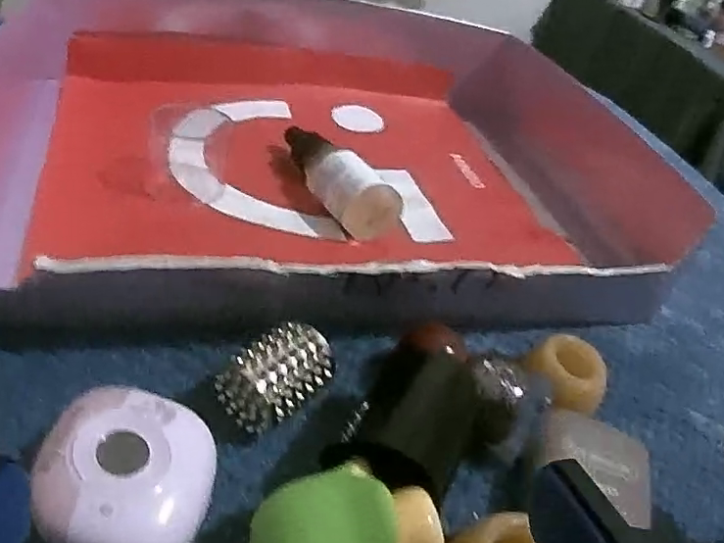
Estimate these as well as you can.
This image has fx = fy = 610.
**Question:** Should I tell a person facing the camera to turn to their right from the dark cylinder located at 415,425 to find the studded roller?
A) no
B) yes
**Answer:** B

**Question:** If the studded roller gets picked up only if it is not closer to the camera than the small bottle located at 344,180, does the studded roller get picked up?
A) yes
B) no
**Answer:** B

**Question:** If the wrist camera were rolled a full turn about its viewing axis before the shot, which side of the studded roller would the dark cylinder located at 415,425 appear on, left or right?
A) right
B) left
**Answer:** A

**Question:** Of two statements, 'the shallow red-floored box tray located at 9,215 is left of the centre' and 'the shallow red-floored box tray located at 9,215 is right of the centre', which is true, the first or the second?
A) the first
B) the second
**Answer:** A

**Question:** To make the studded roller as far from the camera as the small bottle located at 344,180, which way would the studded roller need to move, toward the camera or away from the camera?
A) toward the camera
B) away from the camera
**Answer:** B

**Question:** A card covers exactly one half of the image, left or right. Which half must it be if the part of the shallow red-floored box tray located at 9,215 is hidden?
A) left
B) right
**Answer:** A

